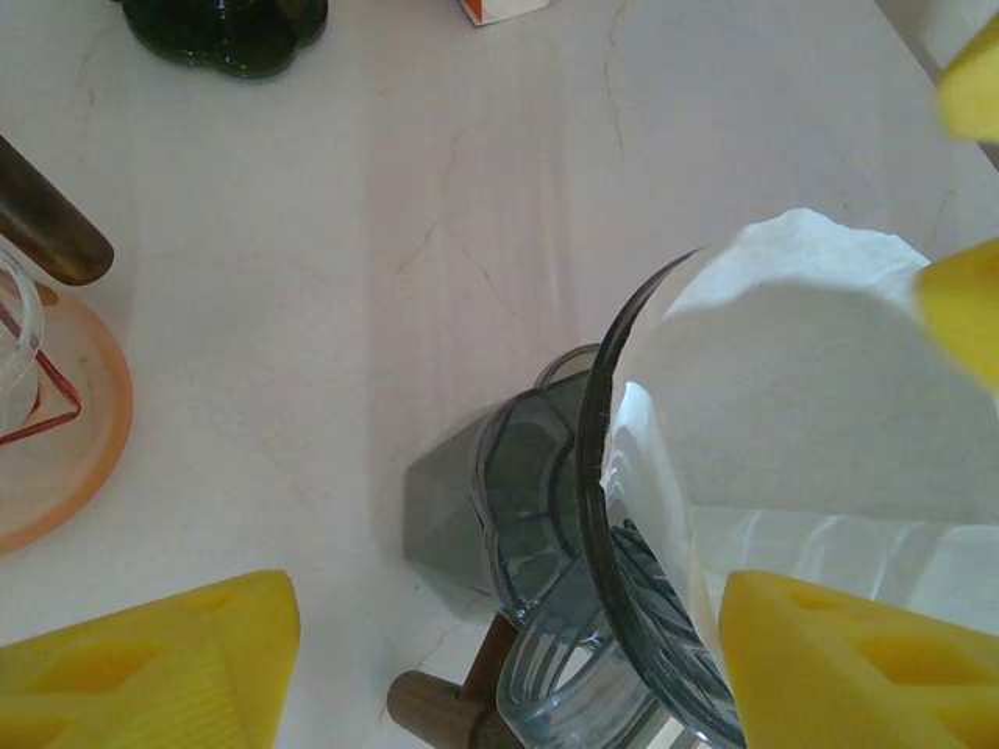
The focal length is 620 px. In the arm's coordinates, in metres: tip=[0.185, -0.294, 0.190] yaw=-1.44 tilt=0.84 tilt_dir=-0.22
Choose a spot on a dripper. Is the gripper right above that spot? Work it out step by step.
Dripper: at (603, 453)
Going straight down, the gripper lands at: (357, 588)
Error right in the picture ≈ 0.016 m
Error up in the picture ≈ 0.023 m
Picture right, in the arm's axes = (cos(yaw), sin(yaw)) = (cos(-1.44), sin(-1.44)) = (0.130, -0.991)
Picture up, in the arm's axes = (-sin(yaw), cos(yaw)) = (0.991, 0.130)
Move = error right × picture right + error up × picture up = 0.016 × (0.130, -0.991) + 0.023 × (0.991, 0.130) = (0.025, -0.013) m
Goal = tip + move = (0.185, -0.294) + (0.025, -0.013) = (0.210, -0.307) m
Length of the move = √(0.025² + (-0.013)²) = 0.028 m
Lined up (within 0.02 m)? 0.028 ≥ 0.02, so no
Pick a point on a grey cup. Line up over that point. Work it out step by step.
Grey cup: at (500, 515)
Going straight down, the gripper lands at: (357, 588)
Error right in the picture ≈ 0.025 m
Error up in the picture ≈ 0.020 m
Picture right, in the arm's axes = (cos(yaw), sin(yaw)) = (cos(-1.44), sin(-1.44)) = (0.130, -0.991)
Picture up, in the arm's axes = (-sin(yaw), cos(yaw)) = (0.991, 0.130)
Move = error right × picture right + error up × picture up = 0.025 × (0.130, -0.991) + 0.020 × (0.991, 0.130) = (0.023, -0.022) m
Goal = tip + move = (0.185, -0.294) + (0.023, -0.022) = (0.208, -0.316) m
Length of the move = √(0.023² + (-0.022)²) = 0.032 m
Lined up before moving (within 0.02 m)? 0.032 ≥ 0.02, so no
